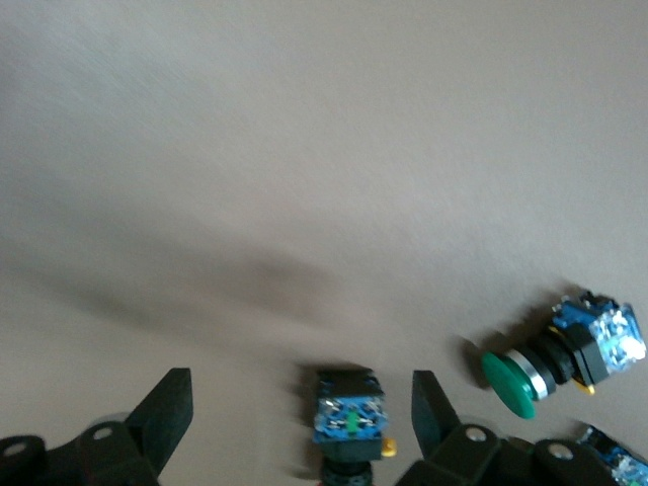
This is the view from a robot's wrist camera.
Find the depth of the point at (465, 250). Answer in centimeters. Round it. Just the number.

21

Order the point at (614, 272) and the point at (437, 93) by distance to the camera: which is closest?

point at (437, 93)

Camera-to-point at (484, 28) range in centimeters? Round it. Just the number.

19

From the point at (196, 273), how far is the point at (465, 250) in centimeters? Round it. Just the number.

14

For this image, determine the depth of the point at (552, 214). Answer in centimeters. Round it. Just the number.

22

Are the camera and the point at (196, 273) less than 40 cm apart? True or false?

true

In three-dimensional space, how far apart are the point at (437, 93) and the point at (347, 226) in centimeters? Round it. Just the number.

8

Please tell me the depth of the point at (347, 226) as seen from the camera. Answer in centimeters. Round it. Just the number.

21

